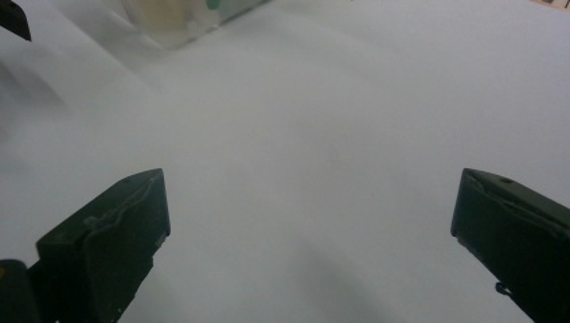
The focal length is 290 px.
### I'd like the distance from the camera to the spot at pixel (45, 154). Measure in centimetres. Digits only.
20.1

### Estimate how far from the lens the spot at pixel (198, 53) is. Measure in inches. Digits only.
10.5

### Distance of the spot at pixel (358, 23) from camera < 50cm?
Yep.

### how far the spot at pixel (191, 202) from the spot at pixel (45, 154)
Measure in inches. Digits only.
4.5

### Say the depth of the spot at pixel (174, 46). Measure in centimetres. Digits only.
26.8

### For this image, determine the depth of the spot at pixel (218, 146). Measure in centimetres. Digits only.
20.4

